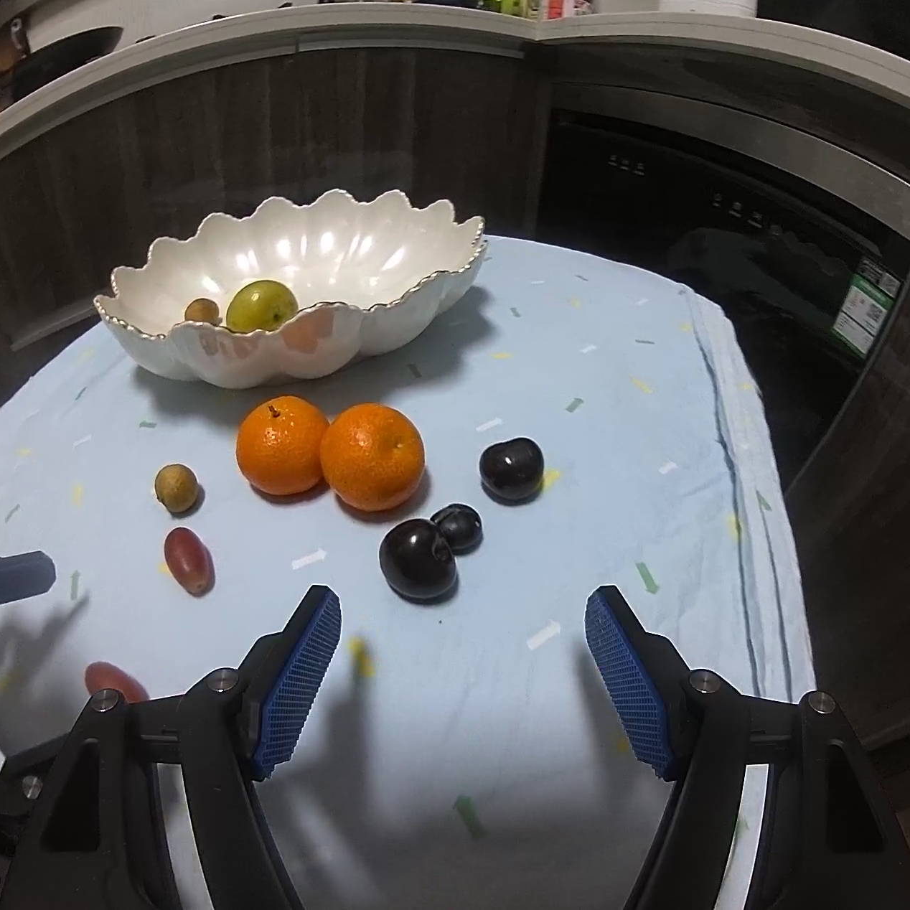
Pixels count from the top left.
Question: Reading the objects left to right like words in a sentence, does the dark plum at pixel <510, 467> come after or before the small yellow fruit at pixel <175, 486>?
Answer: after

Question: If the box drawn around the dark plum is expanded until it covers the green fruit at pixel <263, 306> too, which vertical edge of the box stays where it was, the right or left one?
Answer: right

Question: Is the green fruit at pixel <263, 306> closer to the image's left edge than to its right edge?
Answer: yes

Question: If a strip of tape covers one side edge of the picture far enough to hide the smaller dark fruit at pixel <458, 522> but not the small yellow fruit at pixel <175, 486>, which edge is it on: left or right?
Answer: right

